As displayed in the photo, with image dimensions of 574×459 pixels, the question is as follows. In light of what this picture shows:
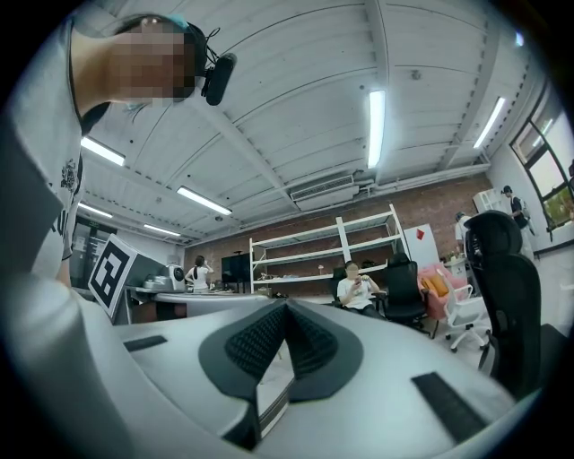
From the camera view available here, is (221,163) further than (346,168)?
No

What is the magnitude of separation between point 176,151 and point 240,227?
2.528m

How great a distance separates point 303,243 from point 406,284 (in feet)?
6.481

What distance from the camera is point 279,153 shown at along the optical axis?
1794mm

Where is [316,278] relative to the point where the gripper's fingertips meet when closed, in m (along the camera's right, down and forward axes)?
(0.441, 0.756, 1.930)

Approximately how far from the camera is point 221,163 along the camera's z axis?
1790 millimetres

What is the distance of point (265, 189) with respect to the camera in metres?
2.539

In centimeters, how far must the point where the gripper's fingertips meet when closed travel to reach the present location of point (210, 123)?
186.3

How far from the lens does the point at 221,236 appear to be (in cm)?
391.8

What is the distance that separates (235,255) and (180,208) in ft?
5.740

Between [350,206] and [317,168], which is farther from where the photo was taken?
[350,206]

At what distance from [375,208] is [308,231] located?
1494mm

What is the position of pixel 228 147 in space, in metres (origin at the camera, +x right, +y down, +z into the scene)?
(-0.800, -1.058, 1.558)

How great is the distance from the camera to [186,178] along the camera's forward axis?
1.922 meters

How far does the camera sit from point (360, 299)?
133.7 centimetres

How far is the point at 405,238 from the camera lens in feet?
5.415

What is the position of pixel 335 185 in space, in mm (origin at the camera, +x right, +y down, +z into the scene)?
(828, -738, 2246)

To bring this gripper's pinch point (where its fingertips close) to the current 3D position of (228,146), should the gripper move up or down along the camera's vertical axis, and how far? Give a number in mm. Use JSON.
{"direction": "up", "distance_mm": 1117}

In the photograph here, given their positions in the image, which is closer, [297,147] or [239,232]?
[297,147]

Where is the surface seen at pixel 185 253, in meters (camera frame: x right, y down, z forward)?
(-4.296, 1.086, 4.779)

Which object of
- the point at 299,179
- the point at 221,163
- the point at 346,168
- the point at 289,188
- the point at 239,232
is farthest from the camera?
the point at 239,232

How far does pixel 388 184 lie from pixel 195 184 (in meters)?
3.536

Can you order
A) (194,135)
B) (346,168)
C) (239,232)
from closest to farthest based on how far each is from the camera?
(194,135), (346,168), (239,232)

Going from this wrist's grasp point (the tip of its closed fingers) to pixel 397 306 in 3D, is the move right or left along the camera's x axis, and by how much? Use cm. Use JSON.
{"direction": "right", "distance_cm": 135.0}

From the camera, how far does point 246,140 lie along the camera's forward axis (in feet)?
4.875

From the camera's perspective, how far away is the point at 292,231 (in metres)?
3.066

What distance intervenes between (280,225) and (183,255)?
4225 mm
